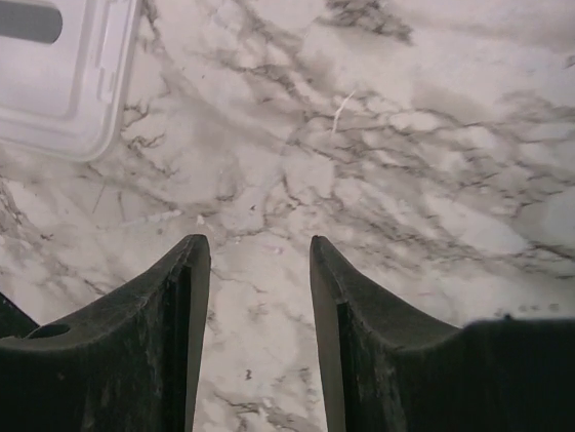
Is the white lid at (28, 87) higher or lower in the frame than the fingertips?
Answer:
higher
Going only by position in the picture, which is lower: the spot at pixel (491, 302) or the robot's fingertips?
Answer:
the spot at pixel (491, 302)
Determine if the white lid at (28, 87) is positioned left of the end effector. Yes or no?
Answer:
yes
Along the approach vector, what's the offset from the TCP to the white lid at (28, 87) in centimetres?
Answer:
23.4 centimetres
